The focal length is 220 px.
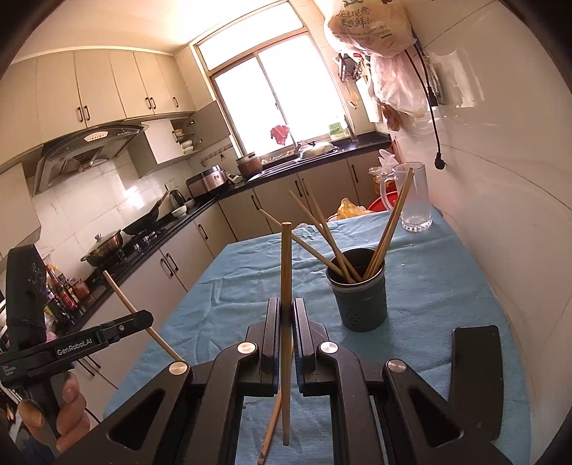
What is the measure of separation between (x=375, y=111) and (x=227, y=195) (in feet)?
4.314

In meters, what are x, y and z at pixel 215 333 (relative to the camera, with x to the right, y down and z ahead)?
(-0.133, 0.172, 0.403)

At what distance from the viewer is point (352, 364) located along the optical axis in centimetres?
6.6

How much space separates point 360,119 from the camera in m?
1.559

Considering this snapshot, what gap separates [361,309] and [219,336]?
0.272m

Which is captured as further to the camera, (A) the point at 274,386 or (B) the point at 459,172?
(B) the point at 459,172

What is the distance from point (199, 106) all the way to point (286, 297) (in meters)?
2.452

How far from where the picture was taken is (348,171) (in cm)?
139.0

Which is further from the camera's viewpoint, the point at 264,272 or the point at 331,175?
the point at 331,175

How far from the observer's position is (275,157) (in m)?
2.066

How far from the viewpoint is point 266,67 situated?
1.594m

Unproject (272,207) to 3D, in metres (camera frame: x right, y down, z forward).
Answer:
(-0.076, -0.308, 1.686)

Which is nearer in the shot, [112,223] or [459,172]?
[459,172]

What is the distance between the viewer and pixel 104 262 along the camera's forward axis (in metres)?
0.998

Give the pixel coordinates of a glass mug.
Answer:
(414, 196)

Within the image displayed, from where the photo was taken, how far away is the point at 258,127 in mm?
1961

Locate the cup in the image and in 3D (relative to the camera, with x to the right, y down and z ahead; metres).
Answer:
(360,299), at (0.099, 0.066, 0.259)

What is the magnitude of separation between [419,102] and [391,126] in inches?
17.80

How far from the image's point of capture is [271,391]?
0.215ft
